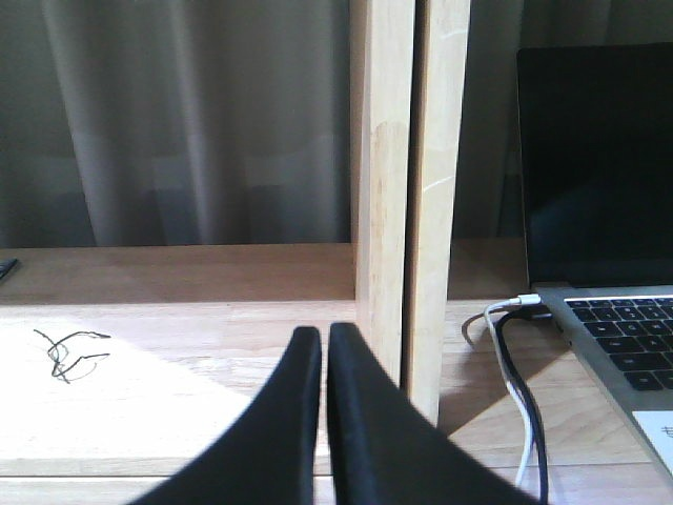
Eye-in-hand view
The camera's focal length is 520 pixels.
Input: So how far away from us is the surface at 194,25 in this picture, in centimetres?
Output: 56.4 cm from the camera.
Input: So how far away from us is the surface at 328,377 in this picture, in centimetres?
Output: 9.9 cm from the camera.
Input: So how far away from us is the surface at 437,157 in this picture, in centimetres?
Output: 24.5 cm from the camera.
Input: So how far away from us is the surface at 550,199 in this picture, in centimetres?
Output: 47.1 cm from the camera.
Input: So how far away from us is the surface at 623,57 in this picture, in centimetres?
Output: 47.2 cm from the camera.
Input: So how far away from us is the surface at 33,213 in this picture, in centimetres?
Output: 67.3 cm from the camera.
